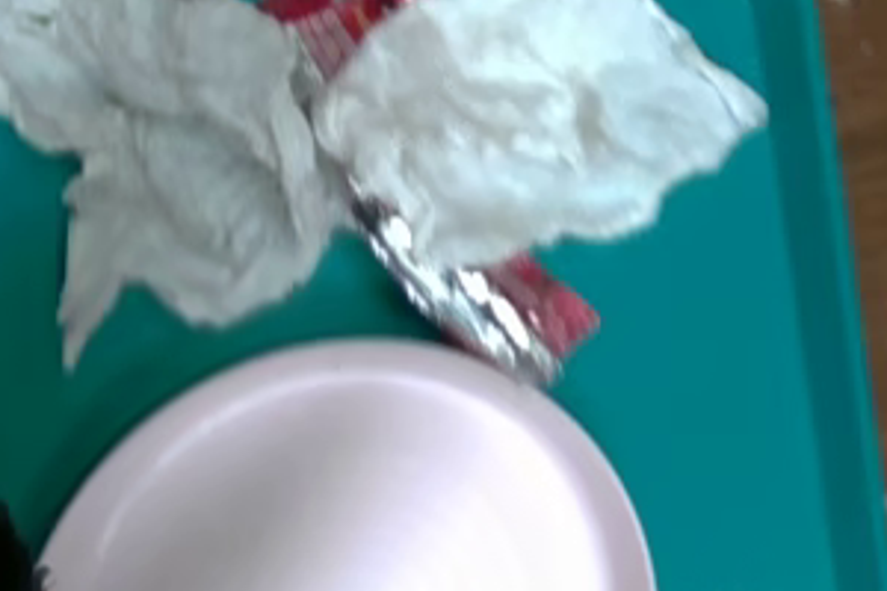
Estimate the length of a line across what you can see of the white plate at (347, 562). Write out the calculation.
Real size ~ 17.4 cm
Edge pixels: (51, 542), (643, 542)
Size in the image = 643 - 51 = 592 px
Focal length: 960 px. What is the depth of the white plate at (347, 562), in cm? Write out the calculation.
Distance from the camera = focal length * real size / size in the image = 960 * 17.4 / 592 = 28.2 cm
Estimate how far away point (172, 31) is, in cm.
24.6
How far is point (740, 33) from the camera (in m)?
0.329
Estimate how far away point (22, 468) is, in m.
0.272
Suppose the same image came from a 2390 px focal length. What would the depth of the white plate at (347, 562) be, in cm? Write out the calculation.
Distance from the camera = focal length * real size / size in the image = 2390 * 17.4 / 592 = 70.2 cm
